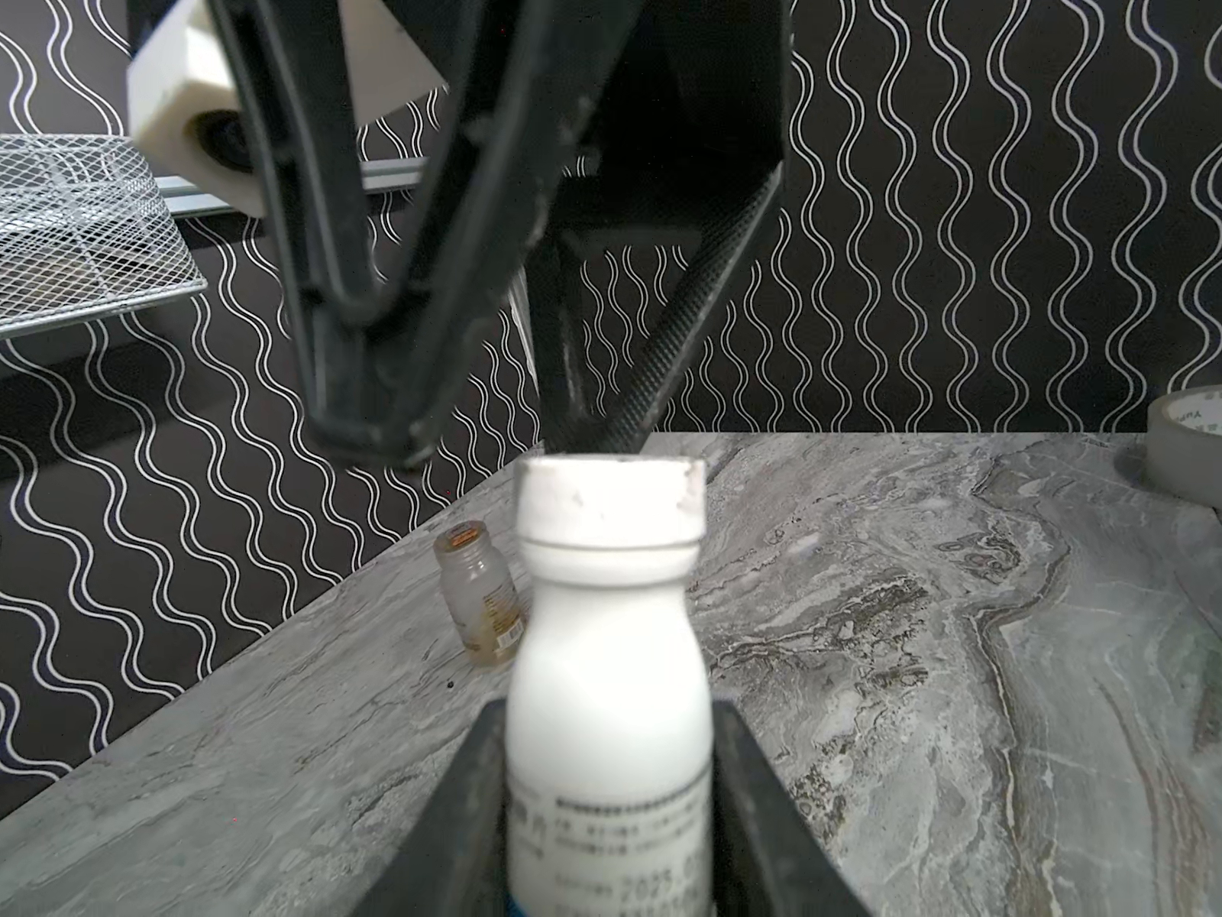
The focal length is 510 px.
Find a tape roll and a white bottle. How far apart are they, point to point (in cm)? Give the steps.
Tape roll: pixel (1210, 469), depth ≈ 33.4 cm
White bottle: pixel (609, 730), depth ≈ 7.0 cm
Offset across the image ≈ 39.0 cm
Depth offset = 33.4 - 7.0 = 26.4 cm
Total distance = sqrt(offset across the image^2 + depth offset^2) = sqrt(39.0^2 + 26.4^2) = 47.1 cm
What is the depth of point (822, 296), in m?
0.58
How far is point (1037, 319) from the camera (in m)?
0.48
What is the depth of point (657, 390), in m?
0.11
